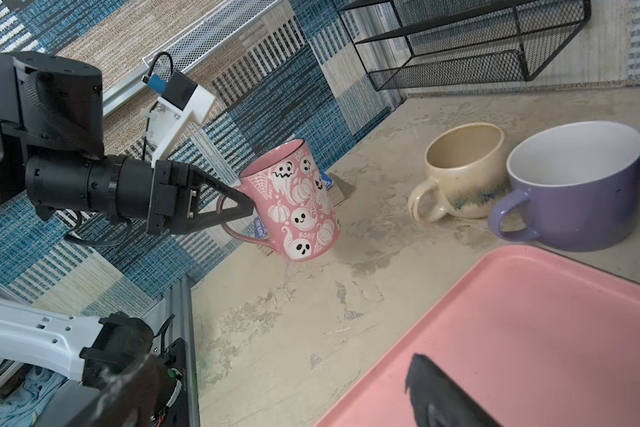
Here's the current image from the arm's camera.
### How far to the left or right of where the gripper is pointing is the purple mug near x=573, y=168? Give it in inches.
right: 11.9 inches

### Lateral offset direction of the cream speckled mug near x=466, y=182 relative to the TCP: left or right?
right

### What's the z-distance of the pink mug near x=280, y=180 from the camera? Give it in inches.
11.7 inches

### Robot self-check: advance 20 inches in gripper direction; still short of the purple mug near x=573, y=168? Return a boolean.
false

